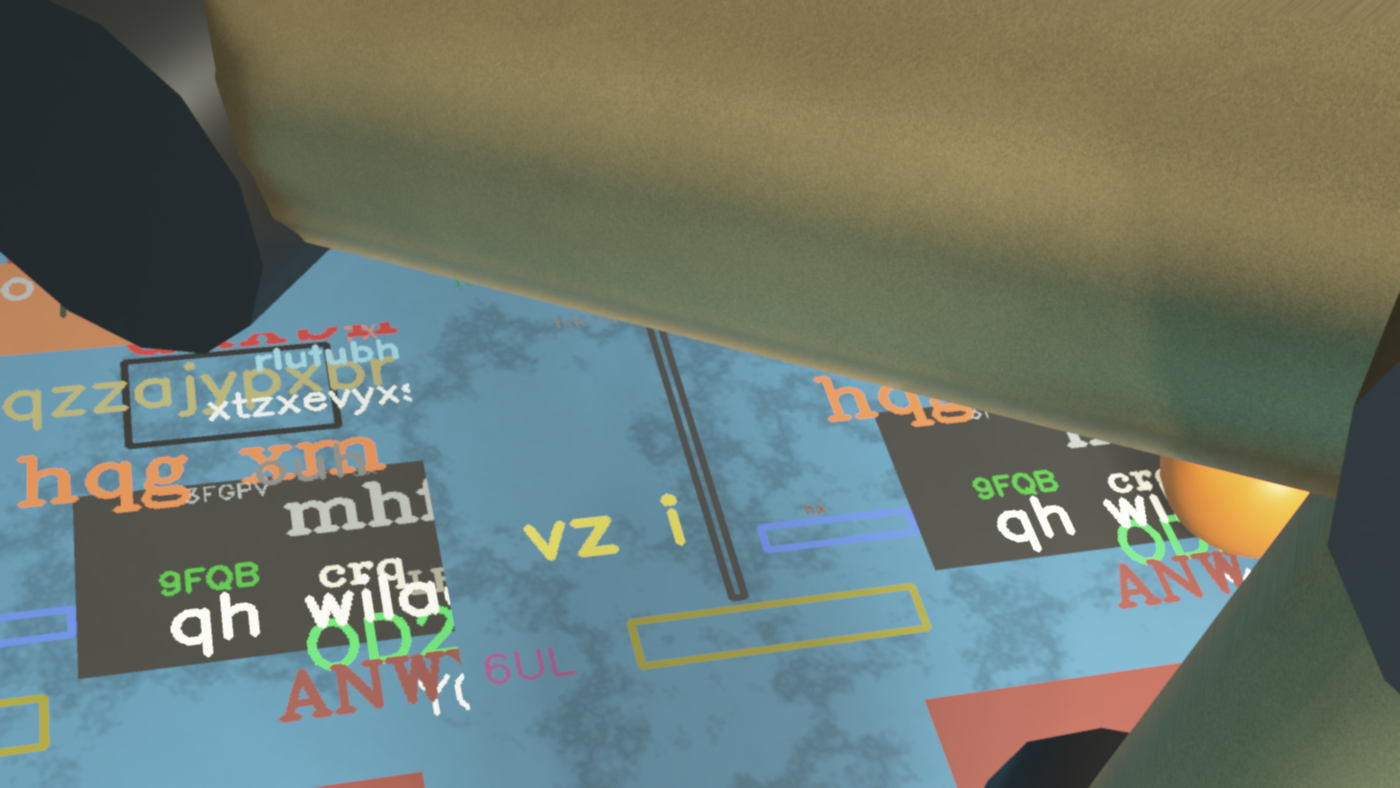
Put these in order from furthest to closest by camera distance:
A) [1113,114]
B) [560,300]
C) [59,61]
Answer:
[59,61], [560,300], [1113,114]

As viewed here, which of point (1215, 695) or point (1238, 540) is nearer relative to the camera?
point (1215, 695)

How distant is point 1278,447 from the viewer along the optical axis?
10.51 inches

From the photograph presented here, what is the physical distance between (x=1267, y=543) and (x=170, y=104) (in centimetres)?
43.8

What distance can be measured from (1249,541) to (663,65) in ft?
1.42

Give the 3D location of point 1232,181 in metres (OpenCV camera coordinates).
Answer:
(0.070, -0.028, 0.256)

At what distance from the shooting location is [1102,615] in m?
0.70

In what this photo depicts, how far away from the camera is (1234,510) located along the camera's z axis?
687 millimetres

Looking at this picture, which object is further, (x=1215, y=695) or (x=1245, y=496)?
(x=1245, y=496)

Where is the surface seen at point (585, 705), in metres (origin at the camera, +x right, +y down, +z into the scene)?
(-0.038, 0.104, 0.648)

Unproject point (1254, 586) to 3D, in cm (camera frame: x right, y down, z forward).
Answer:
(8.9, 3.1, 31.1)

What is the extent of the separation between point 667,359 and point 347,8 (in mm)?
385

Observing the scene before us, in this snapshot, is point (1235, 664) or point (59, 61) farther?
point (59, 61)

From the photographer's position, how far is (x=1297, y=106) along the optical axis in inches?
9.92

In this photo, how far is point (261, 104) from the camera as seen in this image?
40.4cm

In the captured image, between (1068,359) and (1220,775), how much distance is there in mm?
78

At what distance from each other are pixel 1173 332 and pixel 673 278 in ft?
0.33

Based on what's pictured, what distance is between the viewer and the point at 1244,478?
2.238ft

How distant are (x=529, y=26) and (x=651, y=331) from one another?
42.3 cm

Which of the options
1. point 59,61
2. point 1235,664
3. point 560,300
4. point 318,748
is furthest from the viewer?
point 318,748

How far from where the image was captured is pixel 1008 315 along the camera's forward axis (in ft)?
0.93

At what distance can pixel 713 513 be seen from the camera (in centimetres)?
71.1

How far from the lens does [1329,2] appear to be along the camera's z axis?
0.26 meters
